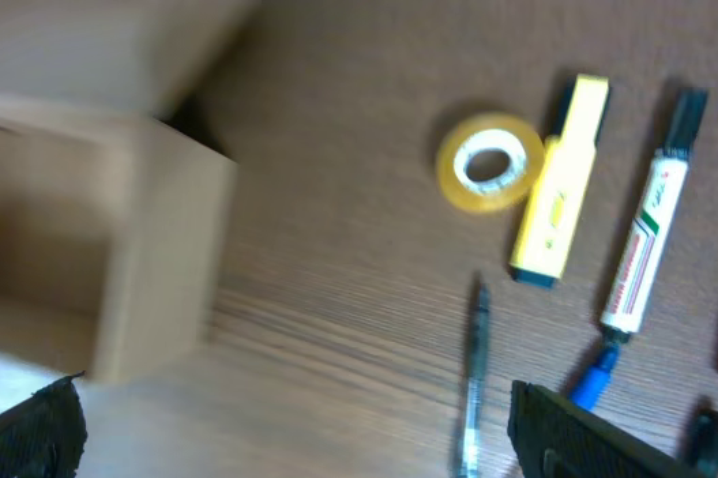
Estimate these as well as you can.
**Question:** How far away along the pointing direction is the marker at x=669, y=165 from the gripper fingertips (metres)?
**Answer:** 0.157 meters.

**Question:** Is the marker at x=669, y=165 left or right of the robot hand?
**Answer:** Right.

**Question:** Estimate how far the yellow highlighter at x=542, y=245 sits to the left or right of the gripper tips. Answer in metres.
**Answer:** Right by 0.134 meters.

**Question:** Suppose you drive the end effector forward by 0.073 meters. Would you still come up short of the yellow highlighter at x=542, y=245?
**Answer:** Yes.

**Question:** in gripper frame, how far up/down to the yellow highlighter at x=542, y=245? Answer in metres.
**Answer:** Down by 0.032 meters.

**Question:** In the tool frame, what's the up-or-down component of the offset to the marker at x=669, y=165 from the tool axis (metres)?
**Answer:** Up by 0.013 meters.

